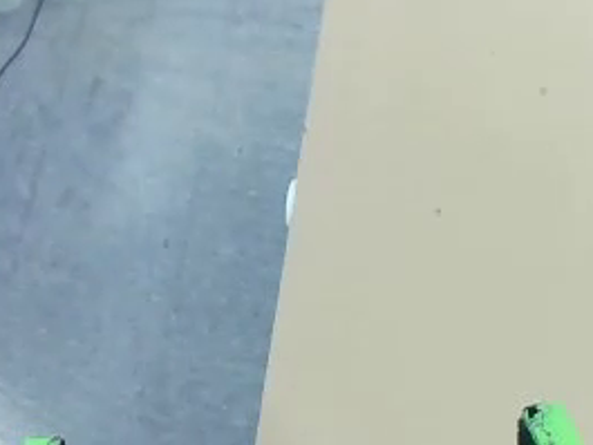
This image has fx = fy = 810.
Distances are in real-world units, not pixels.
**What's the distance between the spot at pixel x=359, y=119 and the spot at pixel x=576, y=352?**
About 0.17m

**how far apart the spot at pixel x=16, y=419 and the spot at pixel x=491, y=153**
About 1.12m

**Can you estimate how far the spot at pixel x=274, y=108 is from the spot at pixel x=435, y=349?**
About 1.10m

**Please report the distance between the lens and the spot at pixel x=274, y=108.**
About 1.46m

**distance camera the spot at pixel x=359, y=119**
About 0.45m

**What distance is the spot at pixel x=16, y=419 from the camera at?**
About 1.32m

**The spot at pixel x=175, y=405 farther than the spot at pixel x=435, y=349 by?**
About 0.90m

**Give me the depth of the spot at pixel x=576, y=352.**
About 0.40m

